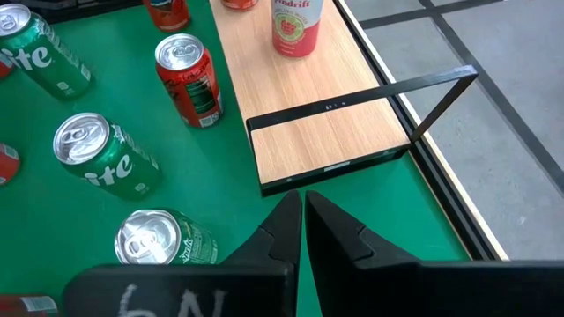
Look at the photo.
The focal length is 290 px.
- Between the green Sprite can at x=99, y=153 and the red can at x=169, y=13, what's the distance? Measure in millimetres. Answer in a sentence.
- The direct distance between the green Sprite can at x=99, y=153 and the red can at x=169, y=13 works out to 297 mm.
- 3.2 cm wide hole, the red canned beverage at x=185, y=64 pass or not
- no
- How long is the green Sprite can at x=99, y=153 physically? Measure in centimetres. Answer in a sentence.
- In the real world, the longest dimension of the green Sprite can at x=99, y=153 is about 12.5 cm.
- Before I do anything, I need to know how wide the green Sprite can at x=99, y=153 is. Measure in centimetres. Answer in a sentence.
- The breadth of the green Sprite can at x=99, y=153 is about 6.4 cm.
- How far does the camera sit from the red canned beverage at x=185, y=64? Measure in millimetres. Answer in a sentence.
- The red canned beverage at x=185, y=64 has a depth from the camera of 315 mm.
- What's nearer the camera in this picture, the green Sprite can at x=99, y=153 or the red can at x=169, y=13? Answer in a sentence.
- Weighing the green Sprite can at x=99, y=153 against the red can at x=169, y=13 for camera distance, the nearer is the green Sprite can.
